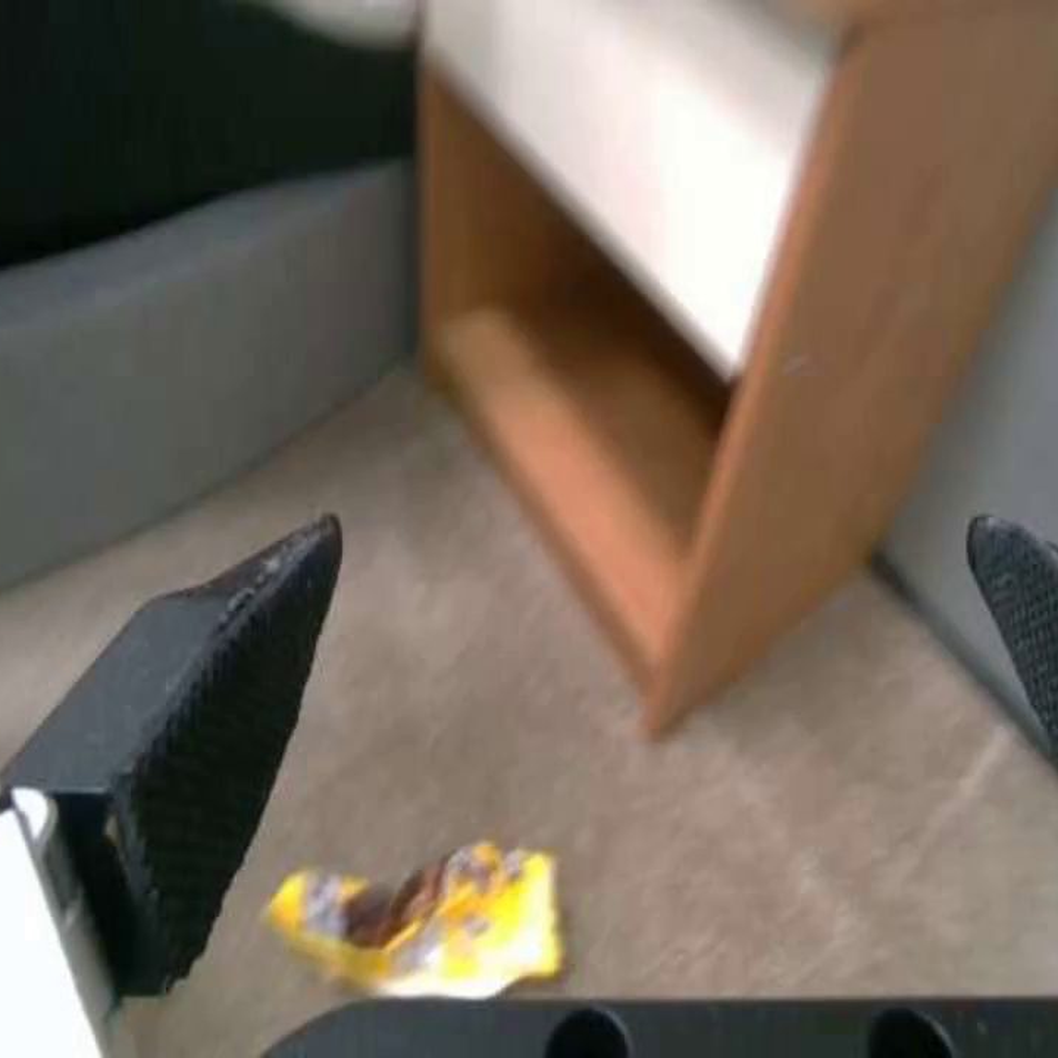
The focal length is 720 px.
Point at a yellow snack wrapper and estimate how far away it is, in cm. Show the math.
Location: (469, 927)
Endpoints: (296, 949), (556, 908)
Size in pixels = sqrt((556 - 296)**2 + (949 - 908)**2) = 263 px
Real size ~ 16.9 cm
Distance from the camera = focal length * real size / size in pixels = 720 * 16.9 / 263 = 46.3 cm
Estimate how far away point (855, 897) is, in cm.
56.4
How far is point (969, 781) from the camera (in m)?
0.639
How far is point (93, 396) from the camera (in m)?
0.533
